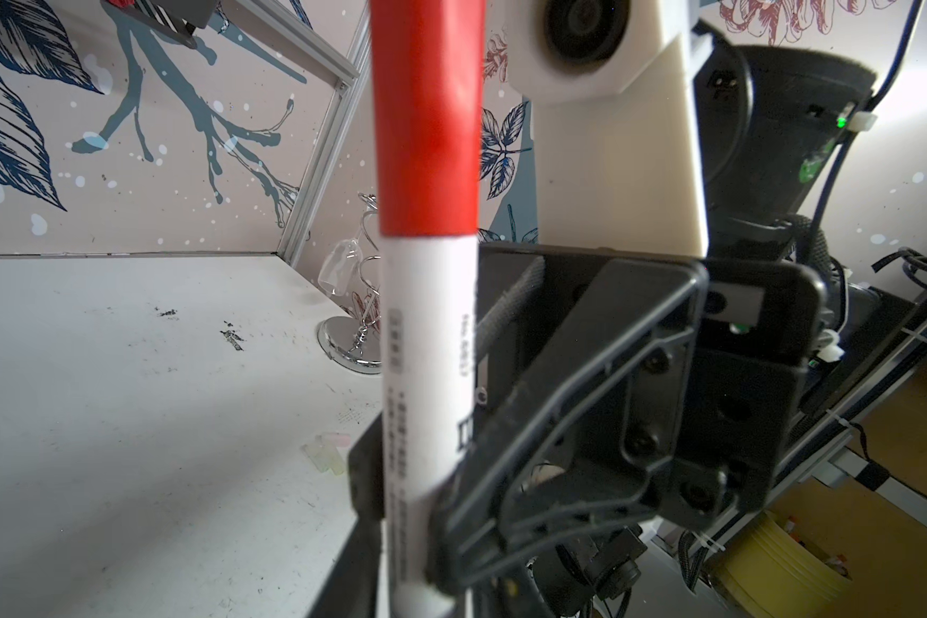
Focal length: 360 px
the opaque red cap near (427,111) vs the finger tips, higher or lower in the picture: higher
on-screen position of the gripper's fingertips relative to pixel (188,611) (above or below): above
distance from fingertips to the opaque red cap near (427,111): 8.9 centimetres
